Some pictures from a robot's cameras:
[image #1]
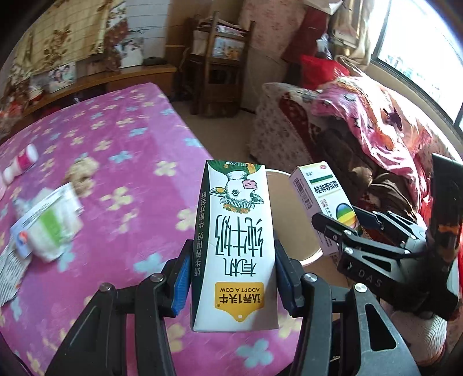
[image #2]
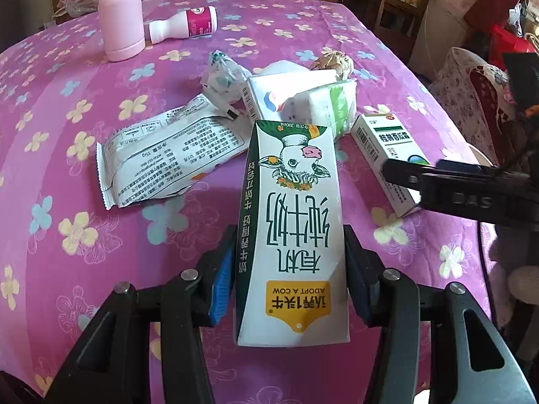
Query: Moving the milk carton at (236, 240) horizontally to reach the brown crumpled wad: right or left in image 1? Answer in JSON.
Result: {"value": "left"}
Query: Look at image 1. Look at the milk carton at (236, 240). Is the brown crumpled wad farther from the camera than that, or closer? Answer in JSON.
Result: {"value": "farther"}
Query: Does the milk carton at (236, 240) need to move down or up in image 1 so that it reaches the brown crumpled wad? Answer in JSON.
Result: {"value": "up"}
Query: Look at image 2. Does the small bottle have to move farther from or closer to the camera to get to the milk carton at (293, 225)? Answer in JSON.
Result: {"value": "closer"}
